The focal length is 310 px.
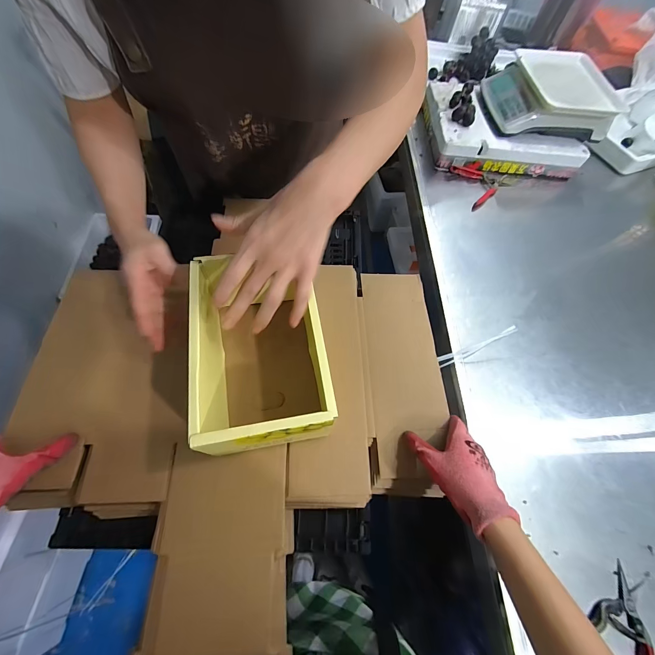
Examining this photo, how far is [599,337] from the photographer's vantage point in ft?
2.154

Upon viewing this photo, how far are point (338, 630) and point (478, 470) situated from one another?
0.365m

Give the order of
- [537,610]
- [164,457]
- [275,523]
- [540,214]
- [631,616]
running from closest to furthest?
1. [537,610]
2. [275,523]
3. [164,457]
4. [631,616]
5. [540,214]

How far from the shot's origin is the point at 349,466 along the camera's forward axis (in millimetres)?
394

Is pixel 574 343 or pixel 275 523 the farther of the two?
pixel 574 343

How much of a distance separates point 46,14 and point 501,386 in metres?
0.854

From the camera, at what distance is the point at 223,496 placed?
368 mm

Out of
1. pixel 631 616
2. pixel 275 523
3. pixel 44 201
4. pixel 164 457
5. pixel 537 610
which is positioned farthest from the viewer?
pixel 44 201

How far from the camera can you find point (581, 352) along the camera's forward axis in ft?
2.061

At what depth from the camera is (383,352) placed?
46.4 cm

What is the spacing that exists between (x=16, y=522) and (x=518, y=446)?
3.735ft

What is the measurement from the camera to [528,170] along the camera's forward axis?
86.3 cm

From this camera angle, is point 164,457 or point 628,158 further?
point 628,158

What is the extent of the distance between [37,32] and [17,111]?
0.985 meters

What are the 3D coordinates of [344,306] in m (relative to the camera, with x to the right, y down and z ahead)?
(0.027, -0.034, 0.494)

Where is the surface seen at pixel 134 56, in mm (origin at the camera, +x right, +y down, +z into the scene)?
(-234, -328, 377)

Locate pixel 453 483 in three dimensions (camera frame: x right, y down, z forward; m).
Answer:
(0.133, 0.164, 0.328)

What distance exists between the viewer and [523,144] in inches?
32.60

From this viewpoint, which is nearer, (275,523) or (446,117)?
(275,523)

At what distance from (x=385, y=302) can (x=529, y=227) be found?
1.867ft

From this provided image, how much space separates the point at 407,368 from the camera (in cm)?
45.0

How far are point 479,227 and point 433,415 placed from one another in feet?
1.879

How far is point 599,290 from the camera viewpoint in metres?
0.746
